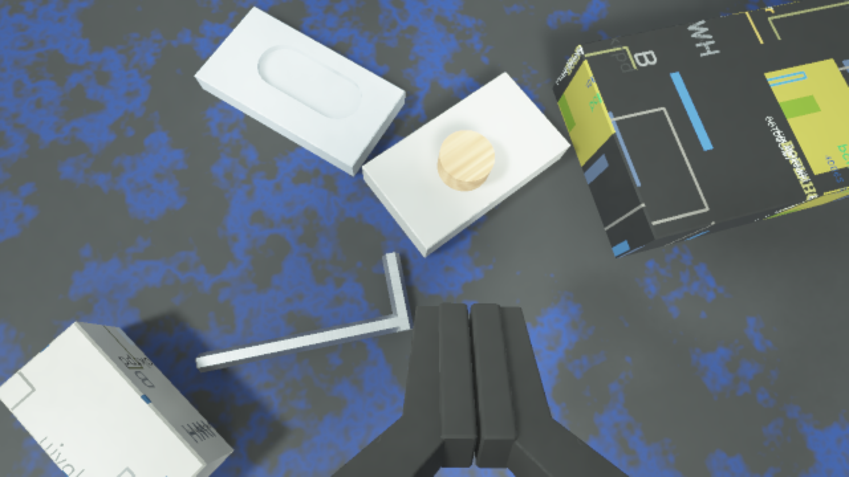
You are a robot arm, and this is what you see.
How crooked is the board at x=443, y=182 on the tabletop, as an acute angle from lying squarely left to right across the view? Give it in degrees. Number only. 37
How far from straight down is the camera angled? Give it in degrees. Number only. 16
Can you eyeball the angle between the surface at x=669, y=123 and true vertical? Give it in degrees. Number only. 90
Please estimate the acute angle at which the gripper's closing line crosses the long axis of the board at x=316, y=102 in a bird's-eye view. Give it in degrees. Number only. 30
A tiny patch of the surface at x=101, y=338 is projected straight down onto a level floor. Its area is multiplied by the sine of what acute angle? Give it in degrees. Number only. 1
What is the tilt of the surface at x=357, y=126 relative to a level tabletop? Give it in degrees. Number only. 0
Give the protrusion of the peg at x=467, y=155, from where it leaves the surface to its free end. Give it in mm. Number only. 11
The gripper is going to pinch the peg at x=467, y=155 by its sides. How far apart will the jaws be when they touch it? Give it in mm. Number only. 21
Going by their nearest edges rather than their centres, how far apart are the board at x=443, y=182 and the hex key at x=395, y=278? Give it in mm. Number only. 8
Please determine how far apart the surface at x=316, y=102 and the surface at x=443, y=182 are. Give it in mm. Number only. 66
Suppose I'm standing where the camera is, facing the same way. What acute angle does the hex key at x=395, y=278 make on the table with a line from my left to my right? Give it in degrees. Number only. 12
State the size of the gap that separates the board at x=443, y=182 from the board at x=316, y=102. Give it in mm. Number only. 4
